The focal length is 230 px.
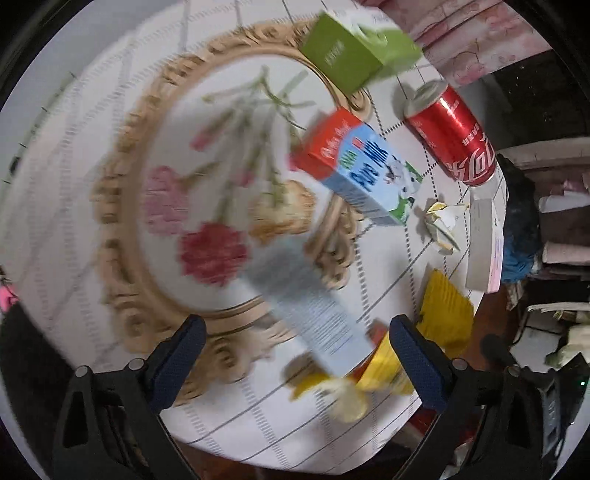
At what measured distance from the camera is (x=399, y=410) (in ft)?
0.866

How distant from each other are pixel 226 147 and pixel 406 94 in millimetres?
272

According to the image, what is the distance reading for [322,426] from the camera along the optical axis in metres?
0.210

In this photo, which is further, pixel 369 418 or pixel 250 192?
pixel 369 418

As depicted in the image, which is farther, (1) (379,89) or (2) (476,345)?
(2) (476,345)

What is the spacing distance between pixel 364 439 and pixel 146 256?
372 millimetres

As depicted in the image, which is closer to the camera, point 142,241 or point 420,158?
point 142,241

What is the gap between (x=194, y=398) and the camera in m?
0.156

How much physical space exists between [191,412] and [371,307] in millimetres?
212

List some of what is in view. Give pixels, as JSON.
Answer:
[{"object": "red can", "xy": [454, 137]}, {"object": "green box", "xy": [358, 55]}, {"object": "milk carton", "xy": [365, 177]}, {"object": "table", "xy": [92, 122]}, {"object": "crumpled wrapper", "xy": [443, 225]}, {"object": "pale box", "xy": [313, 314]}]

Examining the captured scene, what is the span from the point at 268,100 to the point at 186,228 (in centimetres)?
13.1

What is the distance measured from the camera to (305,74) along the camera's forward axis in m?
0.180

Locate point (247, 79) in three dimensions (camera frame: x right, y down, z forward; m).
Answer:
(-0.045, -0.156, 0.159)

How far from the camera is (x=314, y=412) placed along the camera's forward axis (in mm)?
204

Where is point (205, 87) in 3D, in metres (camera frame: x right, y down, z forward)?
(-0.080, -0.142, 0.146)

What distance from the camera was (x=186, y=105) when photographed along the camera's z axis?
5.62 inches

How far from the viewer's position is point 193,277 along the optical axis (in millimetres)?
158

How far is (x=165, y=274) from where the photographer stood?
0.491ft
